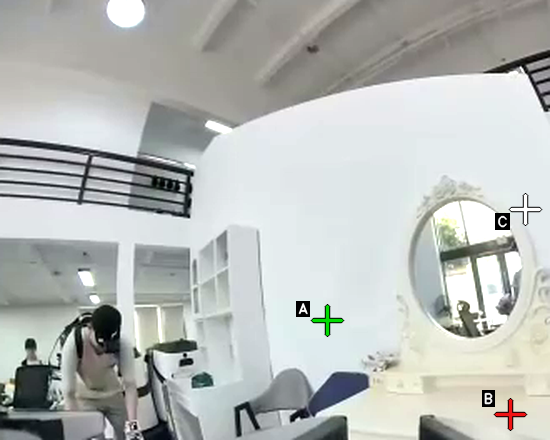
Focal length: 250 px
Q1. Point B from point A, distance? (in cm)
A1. 108.1

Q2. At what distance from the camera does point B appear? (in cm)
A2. 31.7

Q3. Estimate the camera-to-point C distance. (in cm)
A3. 62.5

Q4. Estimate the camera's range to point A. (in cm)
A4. 135.4

